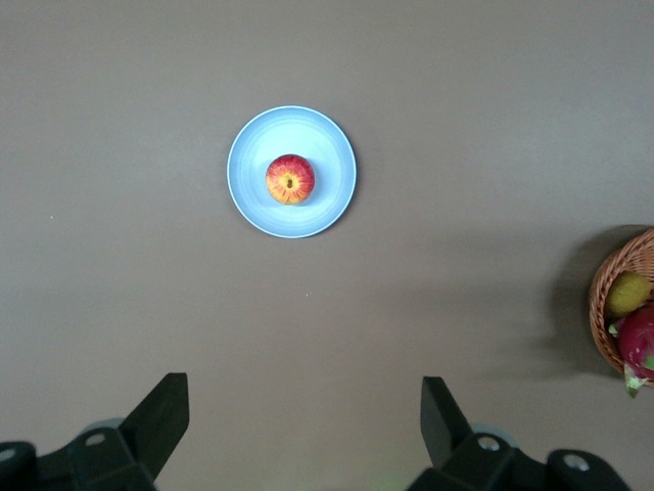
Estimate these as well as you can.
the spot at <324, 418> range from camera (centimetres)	68.4
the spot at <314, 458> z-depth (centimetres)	69.7
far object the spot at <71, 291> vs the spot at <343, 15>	spot at <71, 291>
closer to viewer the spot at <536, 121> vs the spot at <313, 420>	spot at <536, 121>
